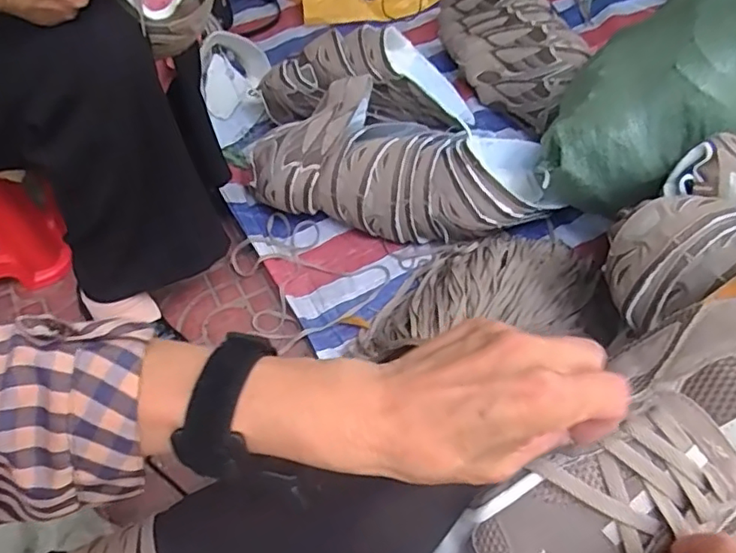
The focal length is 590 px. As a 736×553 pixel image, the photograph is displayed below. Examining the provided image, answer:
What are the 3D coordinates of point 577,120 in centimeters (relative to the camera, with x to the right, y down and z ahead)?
(32.9, -24.4, 92.6)

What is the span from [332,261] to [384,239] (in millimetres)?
99

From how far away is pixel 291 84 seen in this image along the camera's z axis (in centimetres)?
110.9

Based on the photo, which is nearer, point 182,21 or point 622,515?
point 622,515

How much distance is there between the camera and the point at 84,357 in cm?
25.5

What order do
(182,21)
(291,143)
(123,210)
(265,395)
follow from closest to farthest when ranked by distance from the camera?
(265,395)
(182,21)
(123,210)
(291,143)

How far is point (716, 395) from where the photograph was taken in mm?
293

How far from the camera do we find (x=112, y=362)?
0.256 meters

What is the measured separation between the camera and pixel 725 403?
28.9 cm

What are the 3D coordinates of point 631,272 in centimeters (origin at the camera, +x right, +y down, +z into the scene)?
(30.4, -0.5, 68.0)

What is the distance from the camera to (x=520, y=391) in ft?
0.799

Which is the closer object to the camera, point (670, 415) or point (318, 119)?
point (670, 415)

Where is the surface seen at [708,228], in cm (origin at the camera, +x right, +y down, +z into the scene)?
(37.7, -5.3, 65.3)

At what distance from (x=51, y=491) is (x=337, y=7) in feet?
4.876

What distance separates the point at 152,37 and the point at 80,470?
56.1 cm

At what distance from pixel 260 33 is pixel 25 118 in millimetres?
938

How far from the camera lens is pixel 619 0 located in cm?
154.0

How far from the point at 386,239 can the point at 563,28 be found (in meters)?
0.580

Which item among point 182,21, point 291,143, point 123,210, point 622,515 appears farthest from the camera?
point 291,143

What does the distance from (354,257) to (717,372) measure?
0.776m

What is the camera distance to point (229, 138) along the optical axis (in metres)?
1.200

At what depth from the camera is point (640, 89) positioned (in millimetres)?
883

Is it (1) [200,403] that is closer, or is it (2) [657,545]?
(1) [200,403]
